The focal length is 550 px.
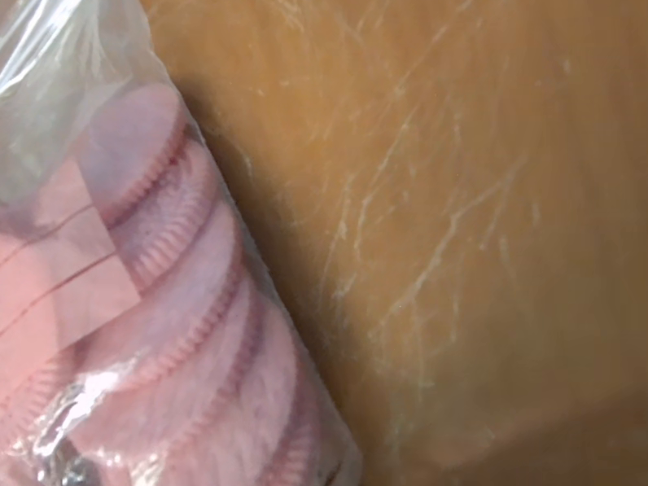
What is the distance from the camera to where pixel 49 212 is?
102 mm

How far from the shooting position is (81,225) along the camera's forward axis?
9.8 cm

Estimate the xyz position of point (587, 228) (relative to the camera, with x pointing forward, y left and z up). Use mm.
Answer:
(79, -39, 2)

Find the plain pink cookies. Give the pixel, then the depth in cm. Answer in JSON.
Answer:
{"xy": [189, 324], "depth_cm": 9.2}

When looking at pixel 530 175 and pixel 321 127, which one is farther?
pixel 321 127

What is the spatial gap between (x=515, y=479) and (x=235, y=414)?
46mm

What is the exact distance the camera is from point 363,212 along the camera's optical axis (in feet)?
0.336

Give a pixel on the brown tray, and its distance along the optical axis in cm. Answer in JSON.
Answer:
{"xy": [510, 122], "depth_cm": 8.6}

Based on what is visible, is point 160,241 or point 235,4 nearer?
point 160,241

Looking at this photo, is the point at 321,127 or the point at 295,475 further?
the point at 321,127

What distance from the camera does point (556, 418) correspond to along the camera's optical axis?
8.1 cm

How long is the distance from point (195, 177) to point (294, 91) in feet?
0.087

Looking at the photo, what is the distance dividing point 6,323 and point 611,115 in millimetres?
104

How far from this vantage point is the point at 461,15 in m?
0.091

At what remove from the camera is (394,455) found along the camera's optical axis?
97 millimetres

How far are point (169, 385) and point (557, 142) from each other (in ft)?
0.233

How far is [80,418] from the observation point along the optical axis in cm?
9.2

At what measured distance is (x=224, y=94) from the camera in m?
0.125

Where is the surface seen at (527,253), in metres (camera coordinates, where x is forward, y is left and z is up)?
(0.084, -0.032, -0.002)

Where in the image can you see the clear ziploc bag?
[19,36]
